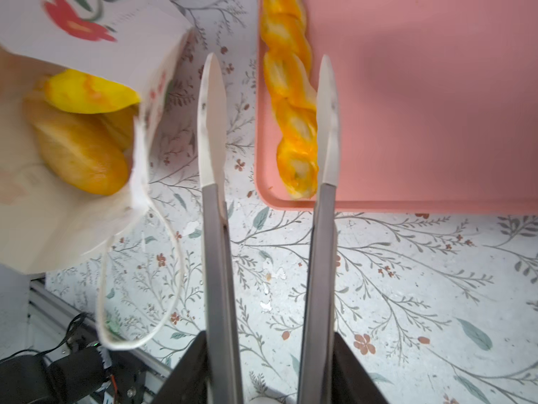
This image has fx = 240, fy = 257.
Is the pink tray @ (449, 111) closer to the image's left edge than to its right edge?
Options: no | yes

no

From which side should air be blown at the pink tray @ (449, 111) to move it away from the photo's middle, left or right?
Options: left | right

left

